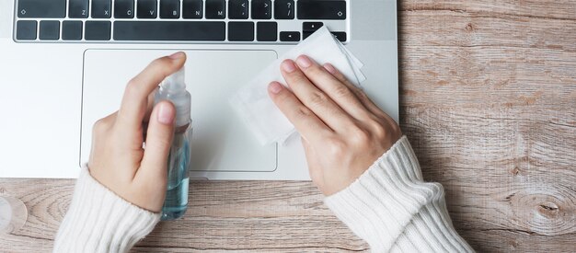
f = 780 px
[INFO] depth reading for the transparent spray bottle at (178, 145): 23.6 in
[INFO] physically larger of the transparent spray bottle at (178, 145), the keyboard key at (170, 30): The transparent spray bottle
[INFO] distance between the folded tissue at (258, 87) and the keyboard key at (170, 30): 3.4 in
